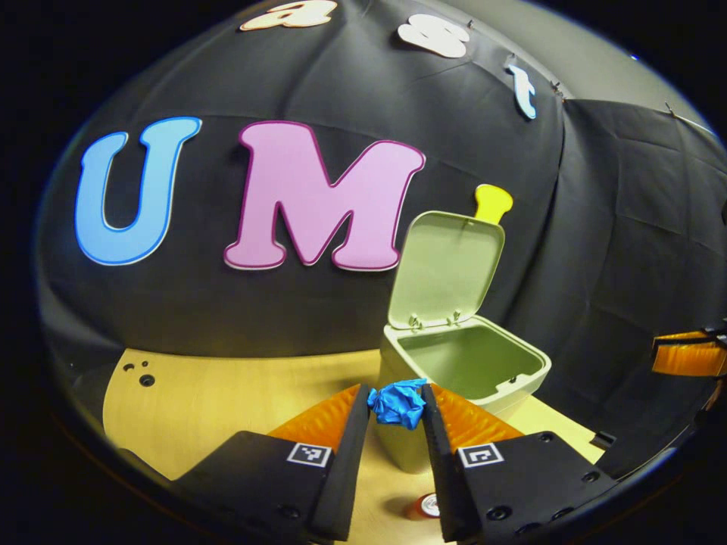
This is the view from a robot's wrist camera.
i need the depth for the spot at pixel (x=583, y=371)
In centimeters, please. about 49 cm
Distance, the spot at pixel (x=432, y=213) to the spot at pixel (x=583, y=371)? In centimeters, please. about 81 cm
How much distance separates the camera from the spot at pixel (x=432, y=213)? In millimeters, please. about 298 mm
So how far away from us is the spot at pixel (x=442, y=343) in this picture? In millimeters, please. about 400 mm
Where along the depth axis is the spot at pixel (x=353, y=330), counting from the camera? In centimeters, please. about 59 cm
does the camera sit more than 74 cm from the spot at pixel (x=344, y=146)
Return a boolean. false
